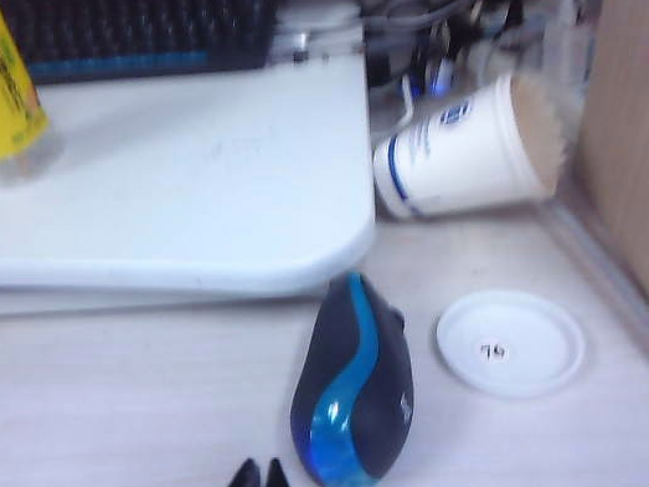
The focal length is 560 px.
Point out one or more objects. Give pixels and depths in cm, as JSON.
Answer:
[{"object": "tipped paper cup", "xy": [473, 157], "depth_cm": 31.2}, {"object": "table", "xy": [101, 418], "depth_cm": 27.6}]

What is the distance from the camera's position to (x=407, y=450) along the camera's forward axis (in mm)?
246

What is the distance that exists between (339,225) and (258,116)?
0.489 ft

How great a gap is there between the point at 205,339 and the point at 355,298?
4.20 inches

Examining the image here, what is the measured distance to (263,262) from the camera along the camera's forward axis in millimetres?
271

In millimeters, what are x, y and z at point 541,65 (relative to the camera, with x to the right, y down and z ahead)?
(172, -141, 451)

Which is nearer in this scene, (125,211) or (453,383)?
(453,383)

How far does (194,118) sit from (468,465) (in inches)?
11.57

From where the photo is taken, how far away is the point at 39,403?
289mm

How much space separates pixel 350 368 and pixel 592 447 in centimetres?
11.0

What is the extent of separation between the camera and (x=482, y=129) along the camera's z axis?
0.308 m

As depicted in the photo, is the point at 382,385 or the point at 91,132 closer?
the point at 382,385

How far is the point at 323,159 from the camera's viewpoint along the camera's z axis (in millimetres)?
340

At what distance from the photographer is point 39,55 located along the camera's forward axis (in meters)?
0.504

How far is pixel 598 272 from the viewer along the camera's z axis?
0.316 meters

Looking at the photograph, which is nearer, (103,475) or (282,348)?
(103,475)

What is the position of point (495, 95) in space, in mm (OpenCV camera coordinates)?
(94, -81, 311)

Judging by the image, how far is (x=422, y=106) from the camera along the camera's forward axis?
1.650 ft
